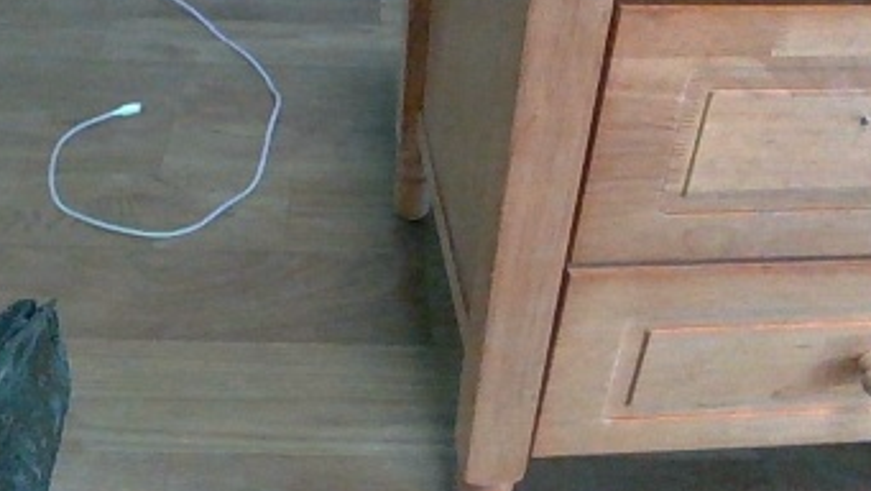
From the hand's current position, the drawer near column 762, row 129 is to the right.
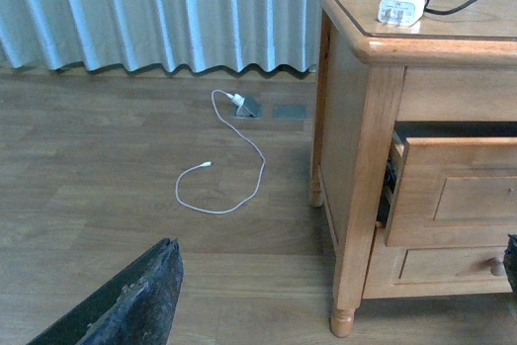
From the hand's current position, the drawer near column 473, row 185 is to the right.
